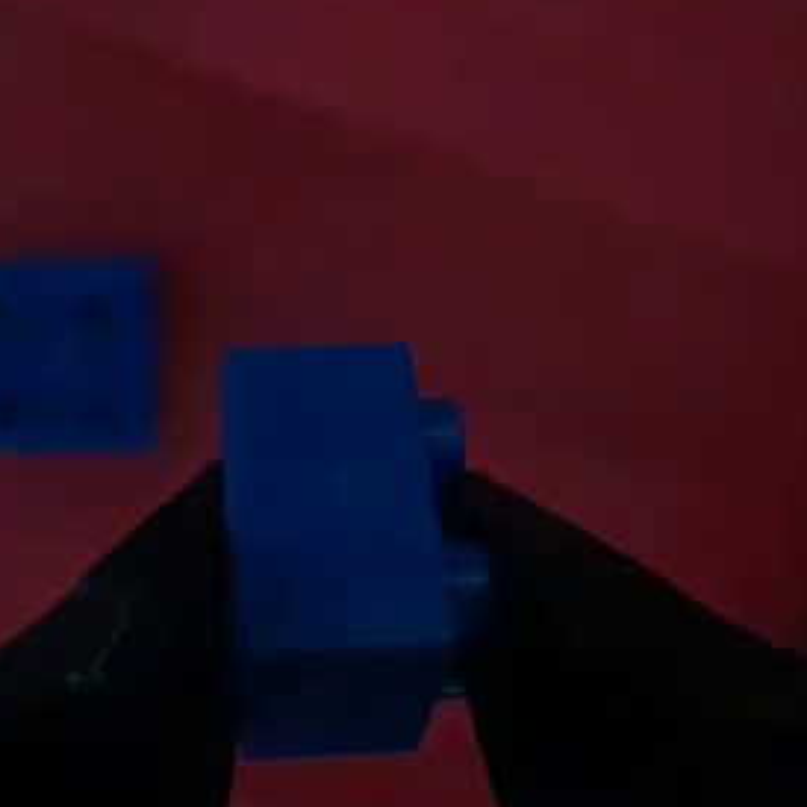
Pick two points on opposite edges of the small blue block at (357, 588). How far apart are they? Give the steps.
Actual size ≈ 4.1 cm
Edges: (340, 347), (370, 755)
Size in the image = √((370 - 340)² + (755 - 347)²) = 409 px
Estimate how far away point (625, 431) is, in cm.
18.5
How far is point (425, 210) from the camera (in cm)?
17.8
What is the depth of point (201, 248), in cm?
17.8
